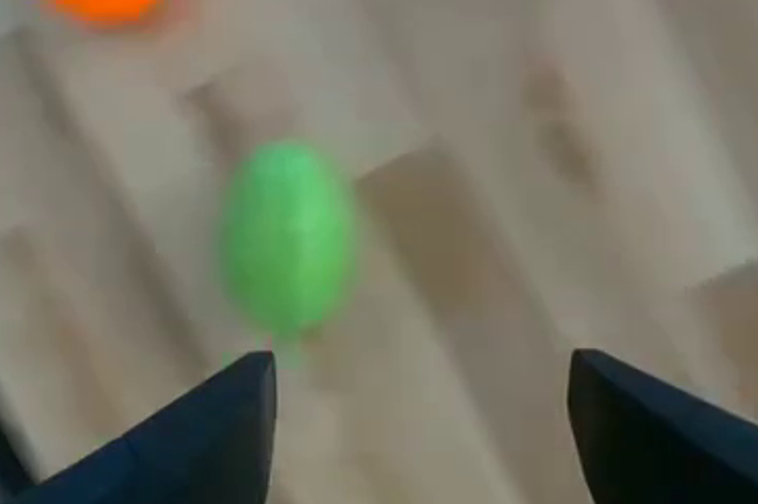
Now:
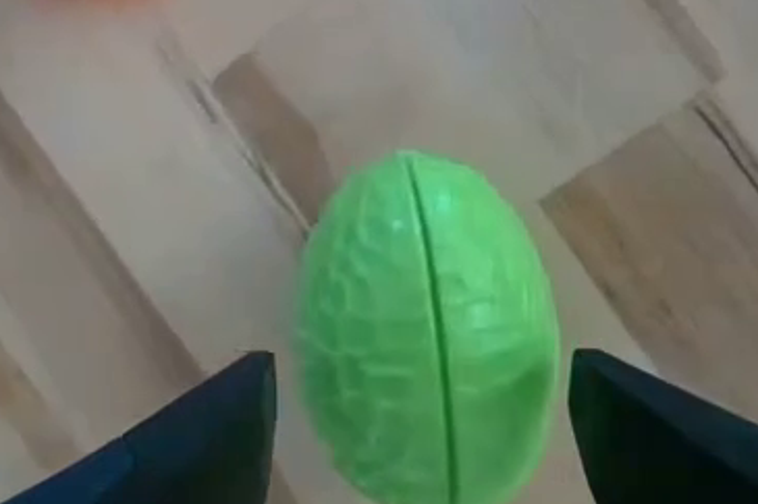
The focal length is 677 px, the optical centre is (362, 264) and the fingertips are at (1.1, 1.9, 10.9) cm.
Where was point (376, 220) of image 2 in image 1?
[266, 173]
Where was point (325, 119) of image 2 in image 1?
[247, 123]
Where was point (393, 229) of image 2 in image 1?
[273, 177]
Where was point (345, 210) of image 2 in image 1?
[253, 164]
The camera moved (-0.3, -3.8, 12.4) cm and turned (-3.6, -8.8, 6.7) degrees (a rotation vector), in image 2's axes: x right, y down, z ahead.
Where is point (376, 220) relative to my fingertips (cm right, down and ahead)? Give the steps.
Same point in image 1: (266, 173)
Lens distortion: small
With the camera's turn undone = (266, 173) rotated by (3.6, 8.8, -6.7) degrees = (358, 136)
Parallax in y = 136 - 220 = -84 px
Pixels from centre = 136 - 264 = -128 px
Depth = (focal length * move down - pixels from centre * move ahead) / parallax = (677 * (-3.8) - (-128) * 12.4) / (-84) = (-2572.6 - (-1587.2)) / (-84) = -985.4 / (-84) = 11.7 cm
Right of the camera = (x - centre x) * depth / focal length = (376 - 362) * 11.7 / 677 = 0.2 cm
Down from the camera = (y - centre y) * depth / focal length = (220 - 264) * 11.7 / 677 = -0.8 cm
Offset = (right, down, depth) - fingertips = (0.2, -0.8, 11.7) - (1.1, 1.9, 10.9) = (-0.9, -2.7, 0.8) cm
Is that point where the fingertips would close? no
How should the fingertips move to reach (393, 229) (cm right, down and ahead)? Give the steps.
Same point in image 1: (273, 177)
Lens distortion: small
With the camera's turn undone = (273, 177) rotated by (3.6, 8.8, -6.7) degrees = (365, 139)
Parallax in y = 139 - 229 = -90 px
Pixels from centre = 139 - 264 = -125 px
Depth = (focal length * move down - pixels from centre * move ahead) / parallax = (677 * (-3.8) - (-125) * 12.4) / (-90) = (-2572.6 - (-1550)) / (-90) = -1022.6 / (-90) = 11.4 cm
Right of the camera = (x - centre x) * depth / focal length = (393 - 362) * 11.4 / 677 = 0.5 cm
Down from the camera = (y - centre y) * depth / focal length = (229 - 264) * 11.4 / 677 = -0.6 cm
Offset = (right, down, depth) - fingertips = (0.5, -0.6, 11.4) - (1.1, 1.9, 10.9) = (-0.6, -2.5, 0.5) cm
Is that point where the fingertips would close? no
